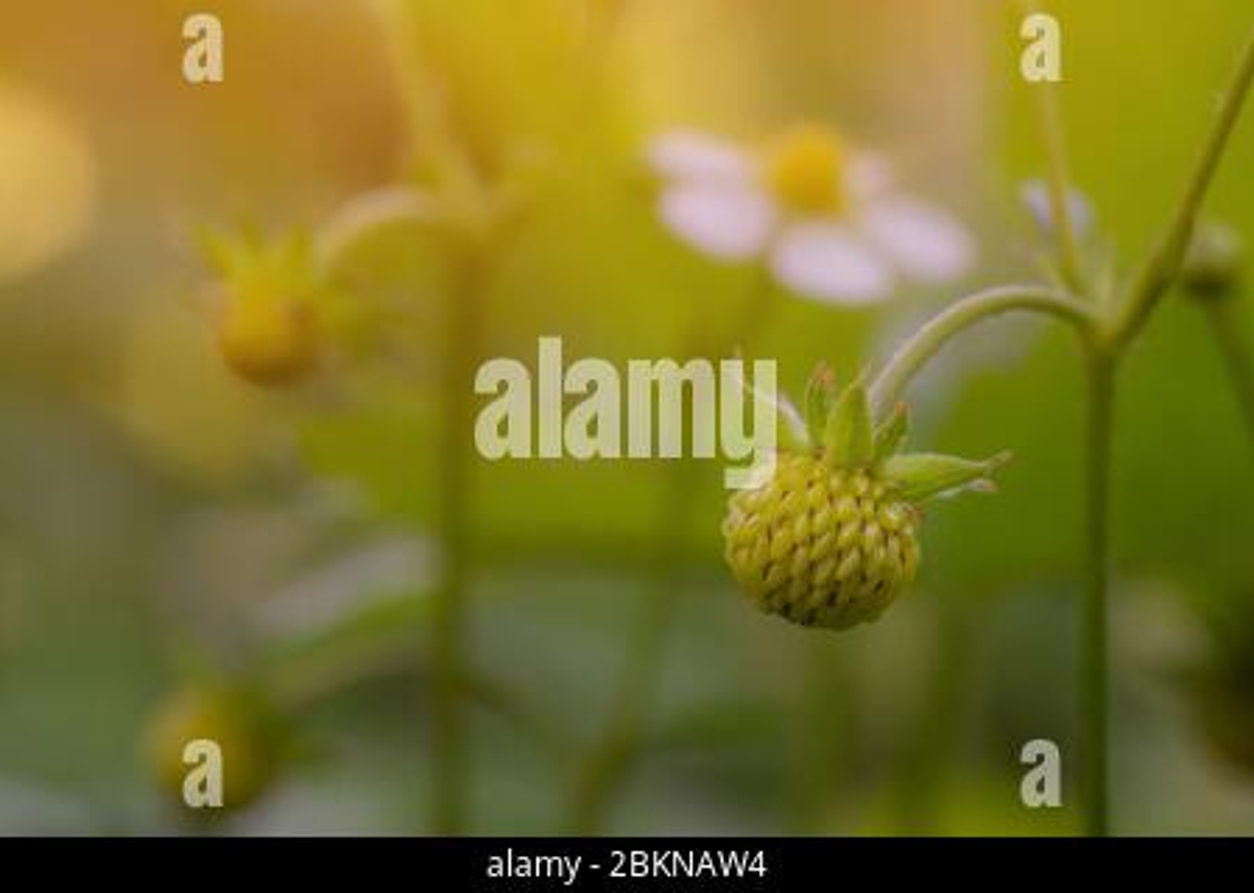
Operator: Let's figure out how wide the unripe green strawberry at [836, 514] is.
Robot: 11 millimetres.
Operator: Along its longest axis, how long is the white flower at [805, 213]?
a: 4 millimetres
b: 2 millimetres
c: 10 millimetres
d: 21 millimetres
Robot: d
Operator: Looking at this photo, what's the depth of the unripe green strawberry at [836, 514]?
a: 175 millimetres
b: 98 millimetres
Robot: a
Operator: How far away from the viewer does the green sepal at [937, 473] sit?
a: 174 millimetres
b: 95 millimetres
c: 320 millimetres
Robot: a
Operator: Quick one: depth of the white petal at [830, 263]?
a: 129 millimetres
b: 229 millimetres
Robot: b
